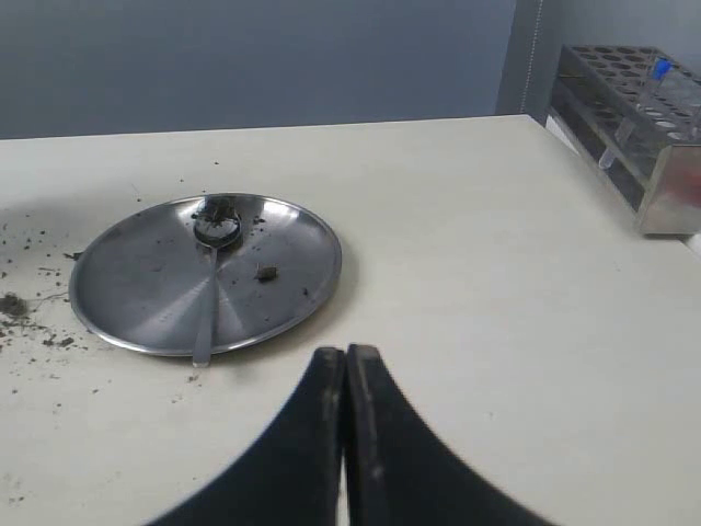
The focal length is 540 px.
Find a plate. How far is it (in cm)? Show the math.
Pixel: (142, 295)
Edges: (83, 323), (329, 226)
Apparent size = sqrt((329 - 83)^2 + (323 - 226)^2) = 264 px
Real size ≈ 20.0 cm
Distance from the camera = focal length * real size / apparent size = 540 * 20.0 / 264 = 40.9 cm
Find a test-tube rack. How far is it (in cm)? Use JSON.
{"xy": [635, 121], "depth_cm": 48.9}
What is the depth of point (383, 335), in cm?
38.4
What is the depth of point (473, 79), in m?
0.96
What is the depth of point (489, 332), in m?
0.39
